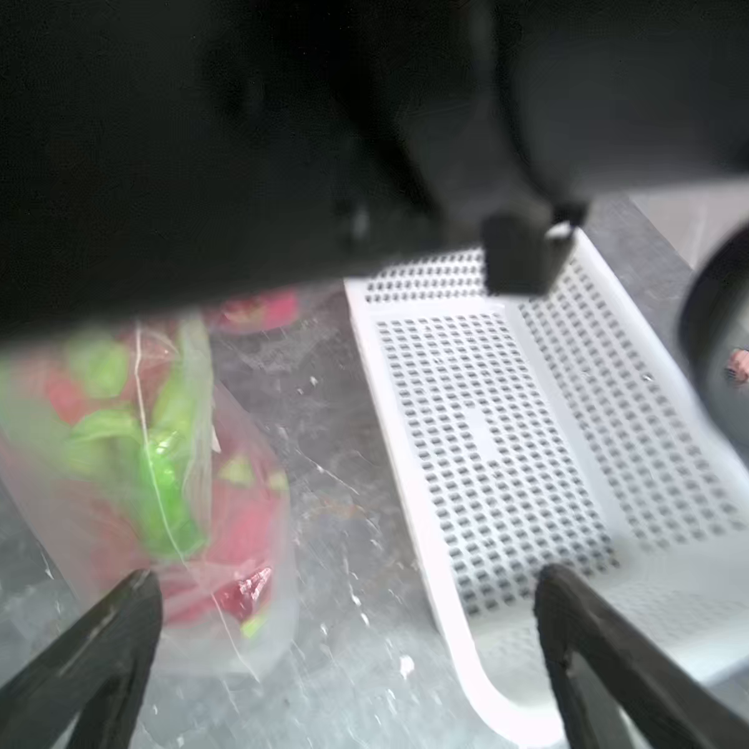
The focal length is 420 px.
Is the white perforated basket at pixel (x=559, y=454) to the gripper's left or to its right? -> right
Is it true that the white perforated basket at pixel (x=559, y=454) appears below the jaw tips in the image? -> no
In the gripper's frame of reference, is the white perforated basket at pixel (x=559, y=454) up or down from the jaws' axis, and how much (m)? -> 0.177 down
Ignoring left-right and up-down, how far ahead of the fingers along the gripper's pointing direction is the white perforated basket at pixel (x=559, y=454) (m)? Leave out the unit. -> 0.265
